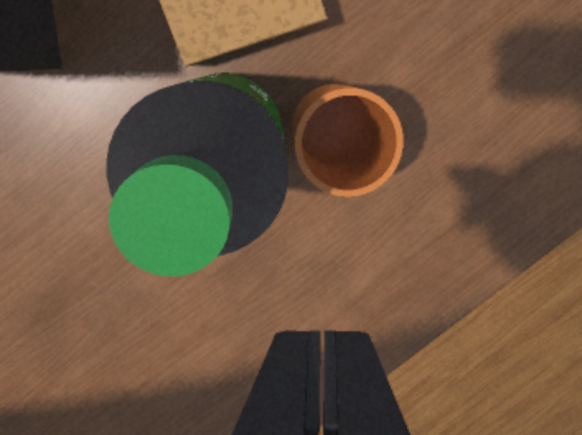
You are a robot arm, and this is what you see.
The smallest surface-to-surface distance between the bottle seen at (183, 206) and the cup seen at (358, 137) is 0.5 centimetres.
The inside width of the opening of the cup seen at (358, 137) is 4.8 centimetres.
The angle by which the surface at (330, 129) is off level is 0°.
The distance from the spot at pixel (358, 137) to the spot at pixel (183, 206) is 19.9 centimetres.
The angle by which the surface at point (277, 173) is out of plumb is 27°.
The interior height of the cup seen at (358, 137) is 5.9 centimetres.
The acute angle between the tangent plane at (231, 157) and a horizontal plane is 63°.
